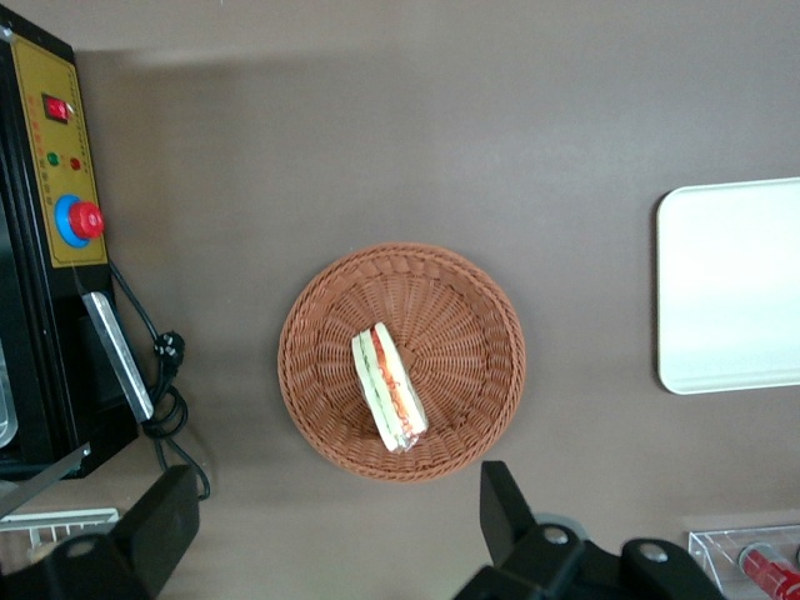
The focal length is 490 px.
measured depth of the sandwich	21.2 inches
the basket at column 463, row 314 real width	11.6 inches
